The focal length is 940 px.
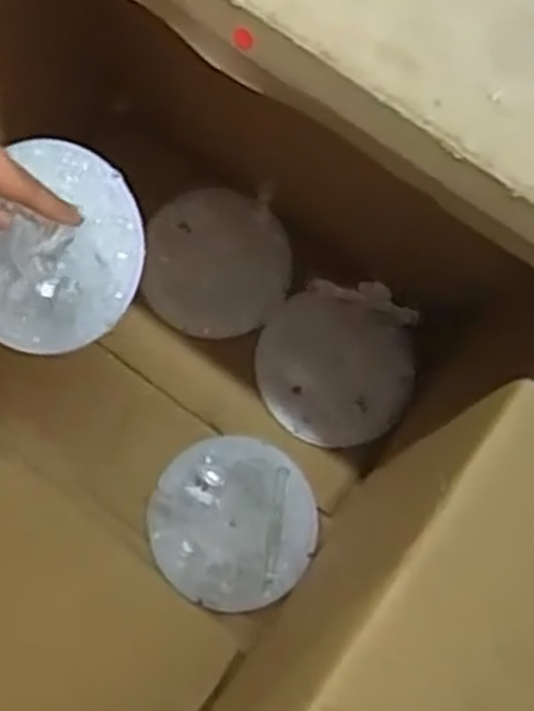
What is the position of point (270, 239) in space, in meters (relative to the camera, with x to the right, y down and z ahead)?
(0.003, -0.099, 0.797)

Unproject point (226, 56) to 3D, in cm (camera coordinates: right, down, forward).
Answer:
(-1.8, -13.4, 41.1)

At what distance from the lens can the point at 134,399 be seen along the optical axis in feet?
2.522

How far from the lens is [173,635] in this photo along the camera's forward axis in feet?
2.455

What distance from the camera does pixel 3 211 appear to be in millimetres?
476

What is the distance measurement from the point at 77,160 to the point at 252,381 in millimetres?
272

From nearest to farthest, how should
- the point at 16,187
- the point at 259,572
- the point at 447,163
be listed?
the point at 447,163 → the point at 16,187 → the point at 259,572

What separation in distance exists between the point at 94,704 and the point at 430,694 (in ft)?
1.113

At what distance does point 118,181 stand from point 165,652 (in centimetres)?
37.8

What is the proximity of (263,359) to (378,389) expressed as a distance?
9.6 centimetres

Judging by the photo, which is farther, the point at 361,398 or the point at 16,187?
the point at 361,398

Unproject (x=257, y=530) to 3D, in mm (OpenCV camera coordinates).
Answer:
(-8, 134, 748)

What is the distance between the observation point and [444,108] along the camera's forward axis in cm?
38.6

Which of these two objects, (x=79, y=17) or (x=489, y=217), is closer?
(x=489, y=217)

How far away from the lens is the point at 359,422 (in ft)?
2.500

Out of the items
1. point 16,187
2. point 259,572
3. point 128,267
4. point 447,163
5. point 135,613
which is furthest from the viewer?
point 135,613

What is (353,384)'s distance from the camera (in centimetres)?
76.0

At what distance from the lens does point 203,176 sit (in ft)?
2.623

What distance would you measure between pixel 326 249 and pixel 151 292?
0.151m

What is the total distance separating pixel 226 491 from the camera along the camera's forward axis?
0.754 m

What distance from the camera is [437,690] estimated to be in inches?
19.39

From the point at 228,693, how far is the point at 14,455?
247mm

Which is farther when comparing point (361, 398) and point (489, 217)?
point (361, 398)
